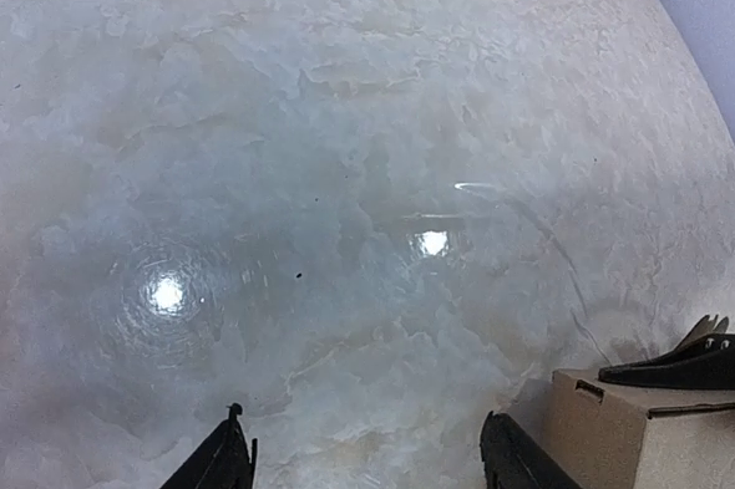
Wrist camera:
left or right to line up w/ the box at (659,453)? Right, I think.
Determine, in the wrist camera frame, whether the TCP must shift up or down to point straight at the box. Needs to go down.
